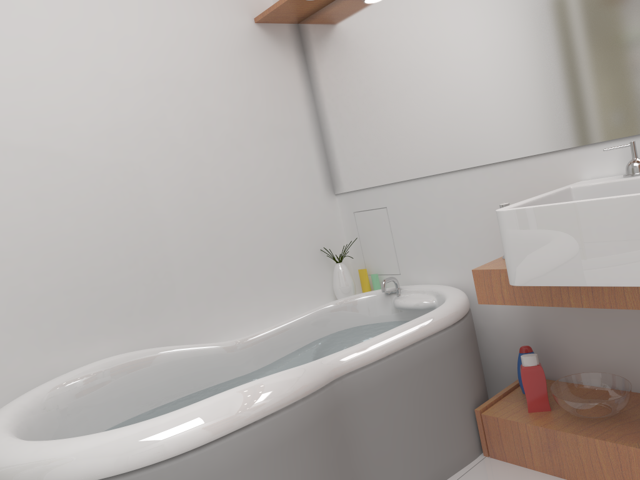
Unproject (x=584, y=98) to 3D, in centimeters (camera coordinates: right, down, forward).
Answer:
(87, -47, 183)

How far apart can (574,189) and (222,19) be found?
170cm

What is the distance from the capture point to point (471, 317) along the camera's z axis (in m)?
2.16

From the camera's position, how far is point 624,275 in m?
1.33

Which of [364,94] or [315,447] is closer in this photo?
[315,447]

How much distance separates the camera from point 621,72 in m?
1.72

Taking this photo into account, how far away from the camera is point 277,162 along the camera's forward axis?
106 inches

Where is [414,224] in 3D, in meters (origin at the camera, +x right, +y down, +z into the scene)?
(0.43, -0.07, 2.53)

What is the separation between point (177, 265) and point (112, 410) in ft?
2.06

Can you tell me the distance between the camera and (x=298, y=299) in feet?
8.90

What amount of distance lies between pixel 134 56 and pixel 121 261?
0.84 m

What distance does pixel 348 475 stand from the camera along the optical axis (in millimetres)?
1652

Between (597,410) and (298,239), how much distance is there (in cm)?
149

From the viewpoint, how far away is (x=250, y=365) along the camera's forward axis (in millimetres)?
2218

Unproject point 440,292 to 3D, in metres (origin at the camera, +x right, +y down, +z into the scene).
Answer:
(0.50, 0.22, 2.32)

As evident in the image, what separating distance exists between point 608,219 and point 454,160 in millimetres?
1001

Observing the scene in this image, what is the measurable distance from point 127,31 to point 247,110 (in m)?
0.61

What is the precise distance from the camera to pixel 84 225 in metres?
2.12

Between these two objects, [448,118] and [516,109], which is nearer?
[516,109]

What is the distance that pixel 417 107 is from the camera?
2355 mm

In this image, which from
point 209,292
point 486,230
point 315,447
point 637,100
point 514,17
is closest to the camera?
point 315,447

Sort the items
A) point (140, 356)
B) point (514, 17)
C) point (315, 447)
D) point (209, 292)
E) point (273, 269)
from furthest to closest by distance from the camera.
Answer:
point (273, 269)
point (209, 292)
point (140, 356)
point (514, 17)
point (315, 447)

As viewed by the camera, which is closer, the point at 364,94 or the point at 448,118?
the point at 448,118
